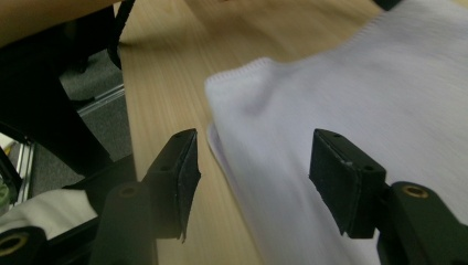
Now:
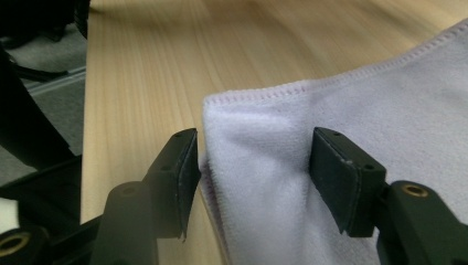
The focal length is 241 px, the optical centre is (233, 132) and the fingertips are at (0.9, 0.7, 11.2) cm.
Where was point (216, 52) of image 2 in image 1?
[215, 59]
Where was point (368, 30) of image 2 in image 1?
[326, 26]
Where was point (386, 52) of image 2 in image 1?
[339, 40]
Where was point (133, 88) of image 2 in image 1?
[159, 93]
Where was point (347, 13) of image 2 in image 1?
[310, 16]
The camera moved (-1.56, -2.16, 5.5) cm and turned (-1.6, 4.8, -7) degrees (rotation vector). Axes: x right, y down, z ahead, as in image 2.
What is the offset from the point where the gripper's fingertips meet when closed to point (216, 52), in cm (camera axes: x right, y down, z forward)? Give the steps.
Same point in image 1: (215, 59)
Lens distortion: small, but the parallax is too slight for a reliable depth
Depth ≈ 16.6 cm
Right of the camera = (x - centre x) * depth / focal length = (216 - 233) * 16.6 / 241 = -1.2 cm
Down from the camera = (y - centre y) * depth / focal length = (52 - 132) * 16.6 / 241 = -5.5 cm
From the fingertips = (right, down, depth) - fingertips = (-1.2, -5.5, 16.6) - (0.9, 0.7, 11.2) = (-2.1, -6.2, 5.4) cm
Between the fingers? no
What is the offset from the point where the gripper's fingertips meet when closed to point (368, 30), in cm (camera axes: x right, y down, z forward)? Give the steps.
Same point in image 1: (326, 26)
Lens distortion: small
With the camera's turn undone = (326, 26) rotated by (1.6, -4.8, 7) degrees = (317, 32)
Shift in x = 317 - 368 = -51 px
Pixels from centre = 317 - 233 = 84 px
Depth = (focal length * move right - pixels from centre * move ahead) / shift = (241 * (-1.56) - 84 * 5.5) / (-51) = (-375.96 - 462) / (-51) = -837.96 / (-51) = 16.4 cm
Right of the camera = (x - centre x) * depth / focal length = (368 - 233) * 16.4 / 241 = 9.2 cm
Down from the camera = (y - centre y) * depth / focal length = (30 - 132) * 16.4 / 241 = -6.9 cm
From the fingertips = (right, down, depth) - fingertips = (9.2, -6.9, 16.4) - (0.9, 0.7, 11.2) = (8.3, -7.6, 5.2) cm
Between the fingers? no
